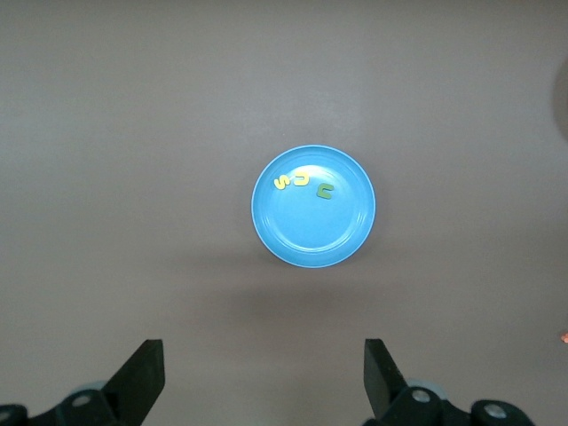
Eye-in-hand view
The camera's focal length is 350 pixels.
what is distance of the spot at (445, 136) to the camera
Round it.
From where the picture was taken, the spot at (445, 136) is about 55 cm away.
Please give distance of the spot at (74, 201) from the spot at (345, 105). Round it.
The vector from the spot at (74, 201) to the spot at (345, 105) has a length of 48 cm.
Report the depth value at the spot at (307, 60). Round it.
Looking through the camera, the spot at (307, 60) is about 54 cm away.
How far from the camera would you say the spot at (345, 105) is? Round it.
The depth at the spot at (345, 105) is 55 cm.
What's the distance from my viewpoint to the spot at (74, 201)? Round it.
The spot at (74, 201) is at a depth of 58 cm.
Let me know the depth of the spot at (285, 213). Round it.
In camera coordinates, the spot at (285, 213) has a depth of 57 cm.
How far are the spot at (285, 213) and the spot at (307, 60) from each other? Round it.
The actual distance between the spot at (285, 213) and the spot at (307, 60) is close to 25 cm.
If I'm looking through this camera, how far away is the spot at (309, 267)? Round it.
The camera sees the spot at (309, 267) at a depth of 56 cm.
